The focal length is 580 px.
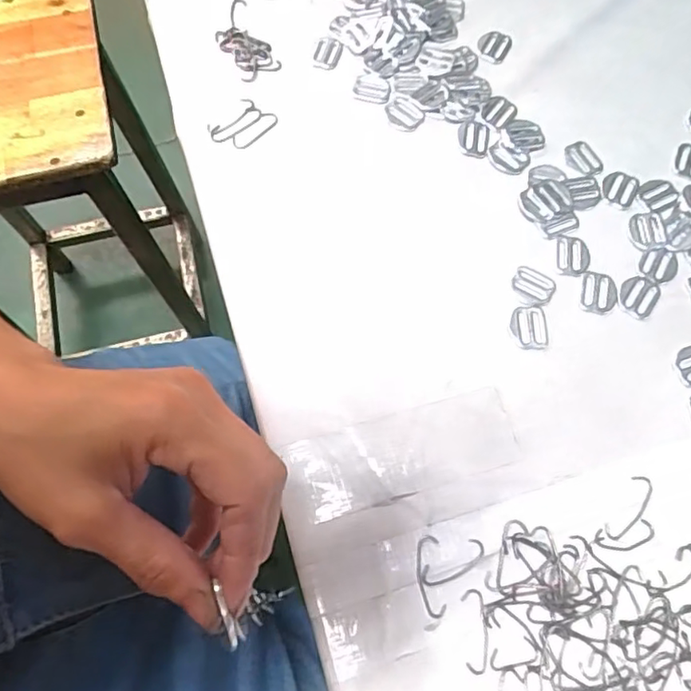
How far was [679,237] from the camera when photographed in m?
0.389

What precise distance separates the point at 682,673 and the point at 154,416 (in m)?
0.296

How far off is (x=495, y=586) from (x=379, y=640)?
68mm

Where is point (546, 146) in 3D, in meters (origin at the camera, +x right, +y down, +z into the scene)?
(0.144, -0.143, 0.414)

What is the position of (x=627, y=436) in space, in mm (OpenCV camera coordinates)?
(165, 53, 338)

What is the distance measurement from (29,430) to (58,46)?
0.636 meters

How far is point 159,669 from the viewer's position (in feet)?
1.152

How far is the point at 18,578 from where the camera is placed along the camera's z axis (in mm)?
279

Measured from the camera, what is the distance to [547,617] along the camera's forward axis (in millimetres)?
303

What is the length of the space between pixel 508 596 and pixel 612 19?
0.449 metres

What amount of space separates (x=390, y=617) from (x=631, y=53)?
44.7cm

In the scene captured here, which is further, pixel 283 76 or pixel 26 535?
pixel 283 76

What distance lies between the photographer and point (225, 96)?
1.357 feet

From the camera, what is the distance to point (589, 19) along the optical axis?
0.469 meters

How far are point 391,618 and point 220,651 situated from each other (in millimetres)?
152

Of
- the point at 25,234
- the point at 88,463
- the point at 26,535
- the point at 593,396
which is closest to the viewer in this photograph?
the point at 88,463

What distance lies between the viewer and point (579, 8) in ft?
1.556

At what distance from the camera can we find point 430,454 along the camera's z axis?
33.2cm

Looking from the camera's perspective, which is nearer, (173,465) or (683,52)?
(173,465)

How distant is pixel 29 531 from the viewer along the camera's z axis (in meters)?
0.293

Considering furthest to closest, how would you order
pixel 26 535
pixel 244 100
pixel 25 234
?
pixel 25 234 > pixel 244 100 > pixel 26 535

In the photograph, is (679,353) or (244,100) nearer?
(679,353)

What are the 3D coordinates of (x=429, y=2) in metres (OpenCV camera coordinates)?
(0.068, -0.276, 0.465)
